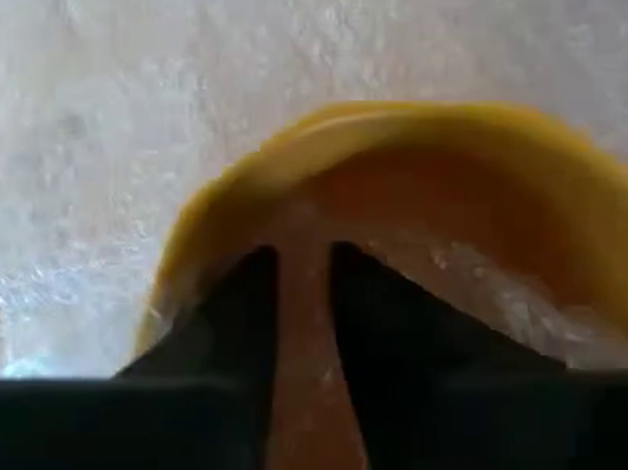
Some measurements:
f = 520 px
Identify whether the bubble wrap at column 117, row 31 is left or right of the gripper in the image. left
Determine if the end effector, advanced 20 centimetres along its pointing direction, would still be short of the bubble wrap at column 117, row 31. no
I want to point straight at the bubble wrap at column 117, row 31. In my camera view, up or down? up
